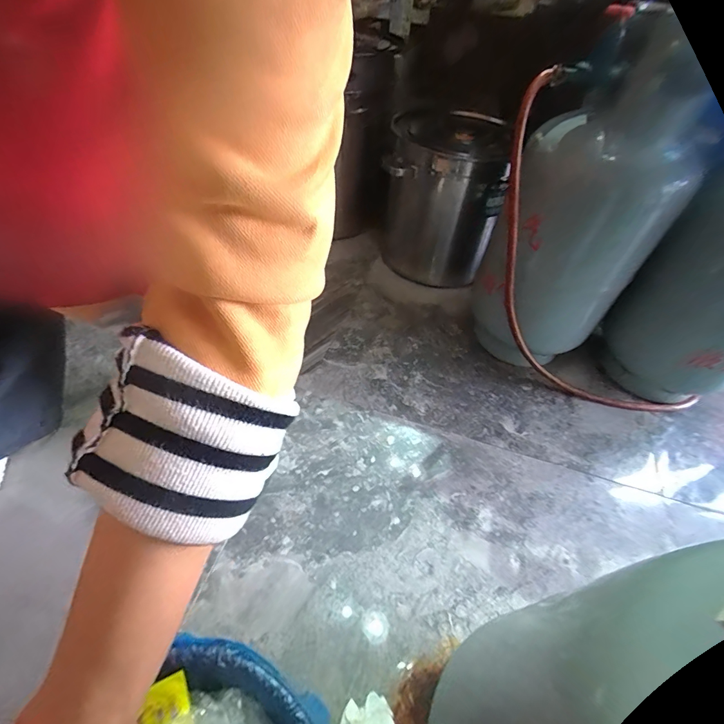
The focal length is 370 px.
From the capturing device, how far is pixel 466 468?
77.5 cm

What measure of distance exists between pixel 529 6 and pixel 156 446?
1848 millimetres

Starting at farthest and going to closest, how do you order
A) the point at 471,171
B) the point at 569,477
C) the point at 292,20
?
the point at 471,171 > the point at 569,477 > the point at 292,20

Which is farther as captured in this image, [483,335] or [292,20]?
[483,335]

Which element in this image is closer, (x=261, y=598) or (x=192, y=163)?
(x=192, y=163)

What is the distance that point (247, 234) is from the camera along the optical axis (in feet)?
0.52

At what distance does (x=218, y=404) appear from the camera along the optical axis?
16.3cm

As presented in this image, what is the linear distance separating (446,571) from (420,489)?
0.15 meters

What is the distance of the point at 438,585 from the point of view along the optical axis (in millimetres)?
624

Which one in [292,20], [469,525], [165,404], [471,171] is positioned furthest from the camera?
[471,171]

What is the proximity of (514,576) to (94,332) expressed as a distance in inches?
43.54

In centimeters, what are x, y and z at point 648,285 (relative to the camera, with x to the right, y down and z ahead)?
(64.8, -17.2, 83.0)

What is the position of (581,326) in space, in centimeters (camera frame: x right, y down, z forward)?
(65.7, -10.7, 109.9)

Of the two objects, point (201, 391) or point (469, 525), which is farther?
point (469, 525)

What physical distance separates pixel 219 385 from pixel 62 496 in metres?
0.77

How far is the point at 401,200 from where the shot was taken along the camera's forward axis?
1.24 metres

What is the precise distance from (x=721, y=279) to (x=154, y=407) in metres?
0.96

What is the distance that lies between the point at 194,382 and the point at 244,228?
7.0cm

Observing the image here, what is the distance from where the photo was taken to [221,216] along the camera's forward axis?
156 mm

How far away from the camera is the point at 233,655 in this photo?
1.020ft

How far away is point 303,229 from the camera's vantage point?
168mm

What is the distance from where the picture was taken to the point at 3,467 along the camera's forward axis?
0.71 m

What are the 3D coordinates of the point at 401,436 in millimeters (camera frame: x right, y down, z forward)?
(88, 165, 816)
